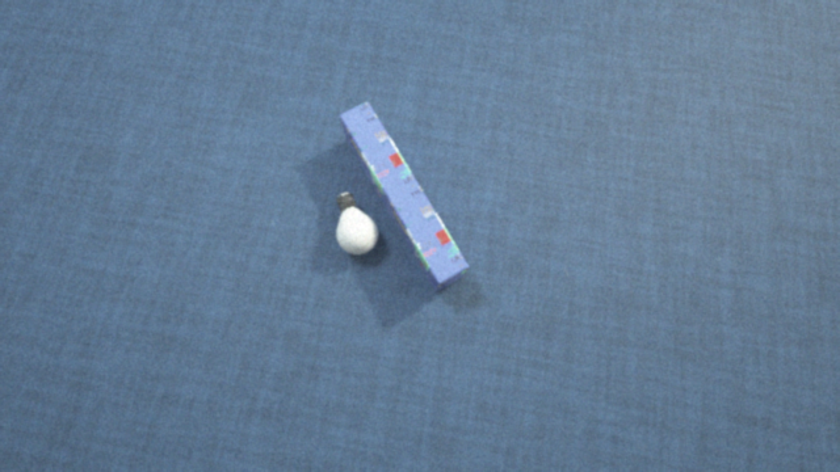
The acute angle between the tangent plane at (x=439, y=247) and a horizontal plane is 0°.
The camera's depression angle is 75°.
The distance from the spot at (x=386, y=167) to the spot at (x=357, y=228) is 0.04 m.
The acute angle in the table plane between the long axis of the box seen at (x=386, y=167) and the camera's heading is 34°.
